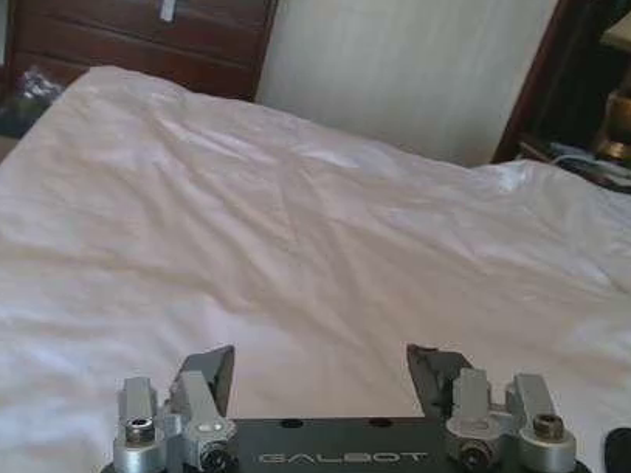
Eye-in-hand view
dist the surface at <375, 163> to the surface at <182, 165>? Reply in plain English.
The vector from the surface at <375, 163> to the surface at <182, 165> has a length of 53.0 cm.

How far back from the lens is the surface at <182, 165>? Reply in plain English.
Relative to the camera, the surface at <182, 165> sits at a depth of 102.3 cm.

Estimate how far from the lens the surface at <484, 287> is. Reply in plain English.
Seen from the camera, the surface at <484, 287> lies at a depth of 94.1 cm.

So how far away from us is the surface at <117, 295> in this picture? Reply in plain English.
The surface at <117, 295> sits 61.0 cm from the camera.

